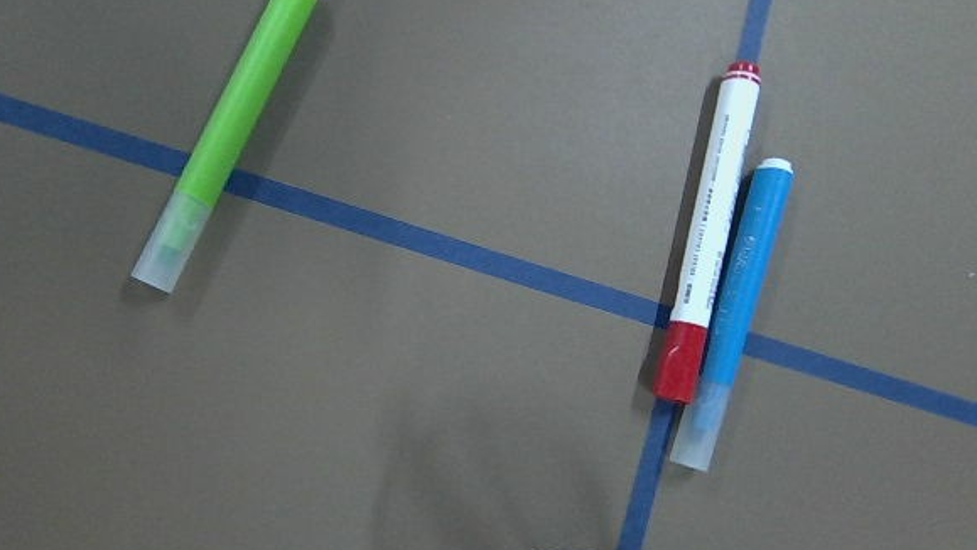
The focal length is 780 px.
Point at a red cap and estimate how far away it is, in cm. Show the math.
Position in the image: (685, 339)
Opposite edges: (672, 400), (689, 325)
Size in pixels = sqrt((689 - 672)^2 + (400 - 325)^2) = 77 px
Physical size ≈ 3.1 cm
Distance = focal length * physical size / size in pixels = 780 * 3.1 / 77 = 31.4 cm
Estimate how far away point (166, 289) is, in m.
0.289
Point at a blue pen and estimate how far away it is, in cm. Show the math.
Position in the image: (761, 218)
Opposite edges: (687, 466), (779, 159)
Size in pixels = sqrt((779 - 687)^2 + (466 - 159)^2) = 320 px
Physical size ≈ 13.1 cm
Distance = focal length * physical size / size in pixels = 780 * 13.1 / 320 = 31.9 cm
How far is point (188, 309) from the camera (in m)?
0.293
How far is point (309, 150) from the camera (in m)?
0.306
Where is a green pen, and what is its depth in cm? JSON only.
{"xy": [280, 24], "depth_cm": 29.6}
